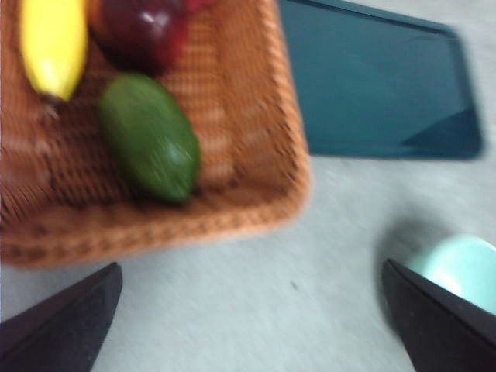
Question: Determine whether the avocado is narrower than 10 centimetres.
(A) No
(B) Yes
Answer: B

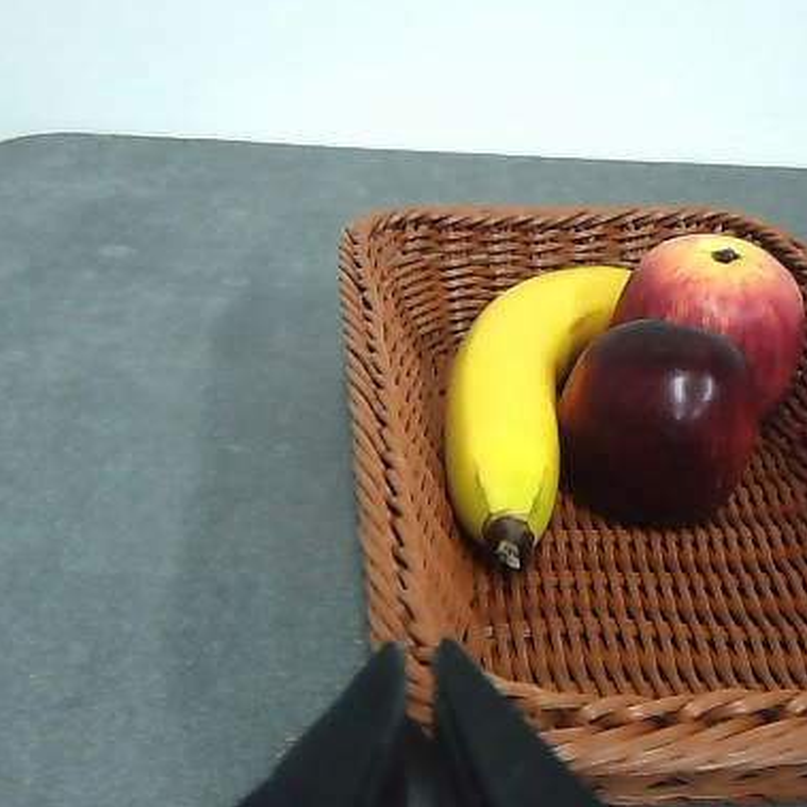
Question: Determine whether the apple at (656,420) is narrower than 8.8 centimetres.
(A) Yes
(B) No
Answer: A

